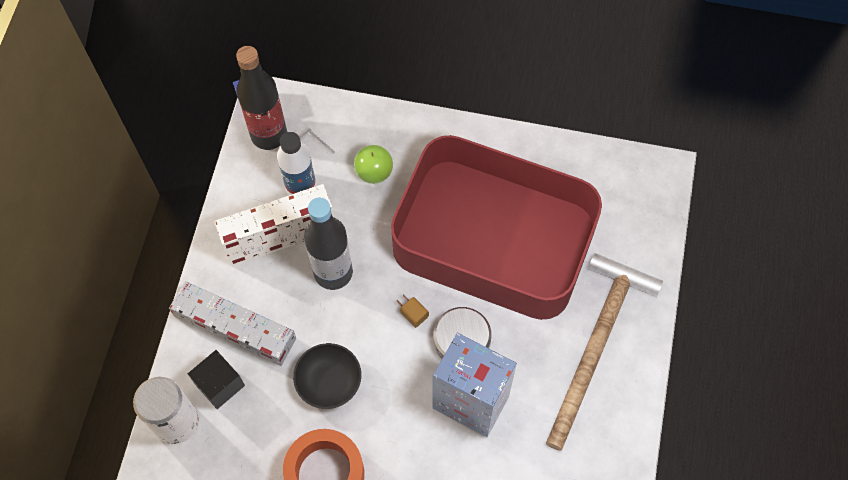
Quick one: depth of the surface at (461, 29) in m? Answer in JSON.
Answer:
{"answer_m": 2.61}
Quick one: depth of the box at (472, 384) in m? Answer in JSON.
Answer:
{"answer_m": 1.46}
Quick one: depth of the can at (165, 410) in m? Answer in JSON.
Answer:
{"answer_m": 1.50}
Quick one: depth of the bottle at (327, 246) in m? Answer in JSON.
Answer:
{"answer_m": 1.56}
